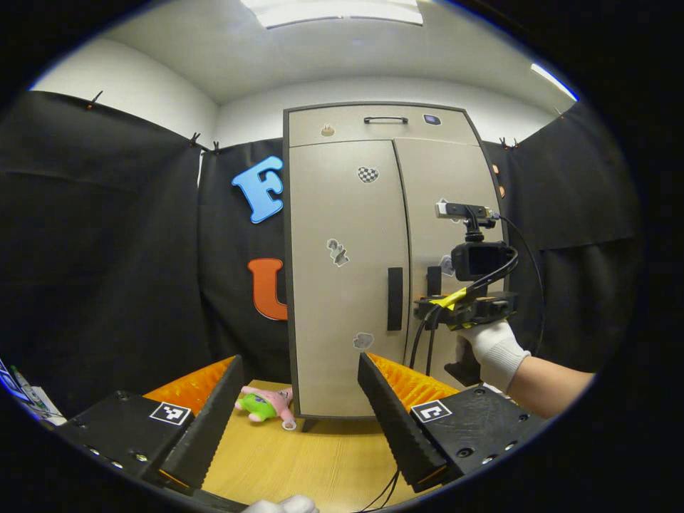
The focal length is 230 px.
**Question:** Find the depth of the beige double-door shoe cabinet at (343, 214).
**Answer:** 49.5 centimeters

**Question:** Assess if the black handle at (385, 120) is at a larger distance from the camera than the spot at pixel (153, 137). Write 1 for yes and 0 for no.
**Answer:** 0

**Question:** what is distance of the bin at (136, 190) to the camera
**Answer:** not in the image

